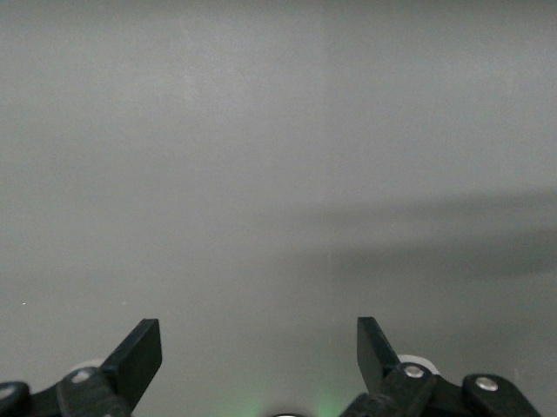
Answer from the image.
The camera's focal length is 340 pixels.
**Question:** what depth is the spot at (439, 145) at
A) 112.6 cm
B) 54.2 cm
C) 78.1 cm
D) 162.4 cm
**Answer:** B

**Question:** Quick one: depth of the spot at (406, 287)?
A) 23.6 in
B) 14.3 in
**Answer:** A

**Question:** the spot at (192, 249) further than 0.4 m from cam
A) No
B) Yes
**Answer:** B

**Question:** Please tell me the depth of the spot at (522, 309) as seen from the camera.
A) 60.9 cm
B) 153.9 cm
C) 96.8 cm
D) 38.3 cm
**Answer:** A

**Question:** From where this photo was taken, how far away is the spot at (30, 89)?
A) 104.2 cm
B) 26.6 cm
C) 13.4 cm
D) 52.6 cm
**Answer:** D

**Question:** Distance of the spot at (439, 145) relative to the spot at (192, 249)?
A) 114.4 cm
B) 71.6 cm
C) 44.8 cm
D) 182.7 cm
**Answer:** C

